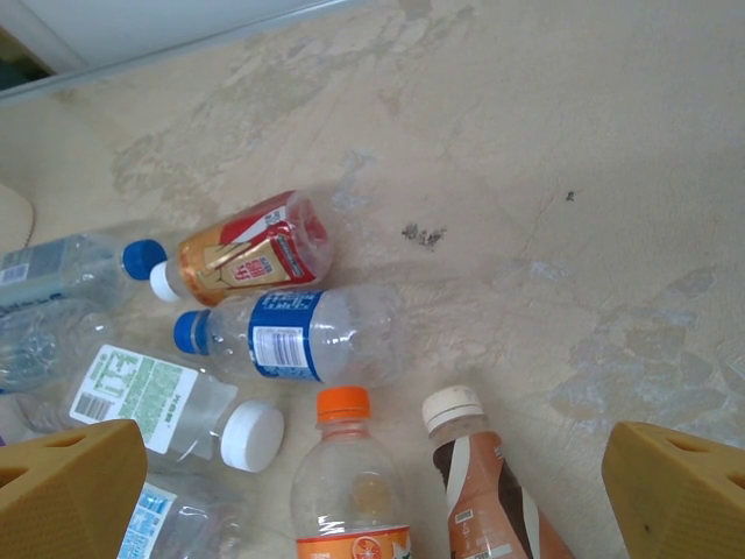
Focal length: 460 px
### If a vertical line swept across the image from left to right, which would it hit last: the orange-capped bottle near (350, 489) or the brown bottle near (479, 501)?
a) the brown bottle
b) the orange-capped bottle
a) the brown bottle

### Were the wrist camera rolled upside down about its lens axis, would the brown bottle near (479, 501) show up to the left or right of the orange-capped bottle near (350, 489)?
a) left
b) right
a) left

